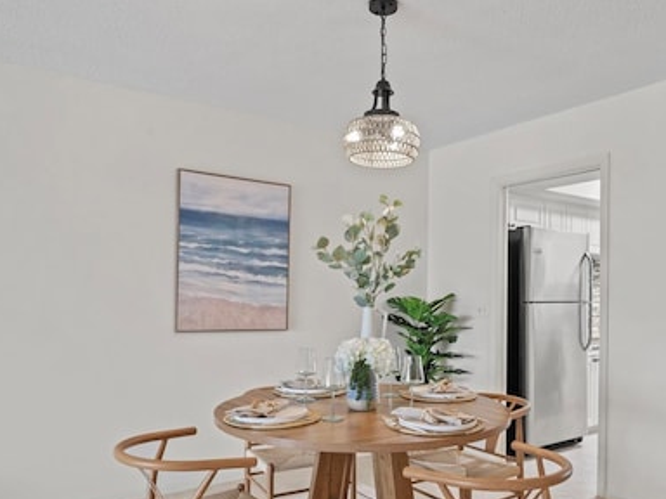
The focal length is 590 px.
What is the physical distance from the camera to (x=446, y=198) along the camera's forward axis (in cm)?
473

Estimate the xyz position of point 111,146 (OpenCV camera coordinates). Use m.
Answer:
(-1.29, -0.60, 3.63)

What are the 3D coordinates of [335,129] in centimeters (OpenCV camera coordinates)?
(3, -87, 438)

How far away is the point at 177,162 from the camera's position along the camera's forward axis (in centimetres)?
382

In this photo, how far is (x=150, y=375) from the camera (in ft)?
12.0

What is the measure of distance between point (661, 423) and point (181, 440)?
287 centimetres

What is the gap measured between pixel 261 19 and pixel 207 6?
0.78ft

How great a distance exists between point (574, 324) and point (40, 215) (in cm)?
391

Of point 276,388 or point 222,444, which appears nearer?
point 276,388

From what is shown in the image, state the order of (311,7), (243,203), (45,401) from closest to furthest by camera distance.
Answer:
(311,7) → (45,401) → (243,203)

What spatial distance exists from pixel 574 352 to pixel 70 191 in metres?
3.85

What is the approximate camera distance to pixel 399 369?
240 centimetres

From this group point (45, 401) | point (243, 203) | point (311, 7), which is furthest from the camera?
point (243, 203)

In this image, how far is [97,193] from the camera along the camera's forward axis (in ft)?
11.7

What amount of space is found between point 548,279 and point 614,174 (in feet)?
4.36

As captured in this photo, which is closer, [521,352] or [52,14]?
[52,14]

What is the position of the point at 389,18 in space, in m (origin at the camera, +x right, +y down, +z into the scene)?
(0.25, -1.01, 2.65)

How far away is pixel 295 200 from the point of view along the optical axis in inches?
167

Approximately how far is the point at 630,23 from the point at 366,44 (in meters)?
1.19

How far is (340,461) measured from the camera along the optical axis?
227cm

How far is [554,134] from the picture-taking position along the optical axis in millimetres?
3852

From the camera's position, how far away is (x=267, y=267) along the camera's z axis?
4.06 meters

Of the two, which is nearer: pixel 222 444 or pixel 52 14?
pixel 52 14
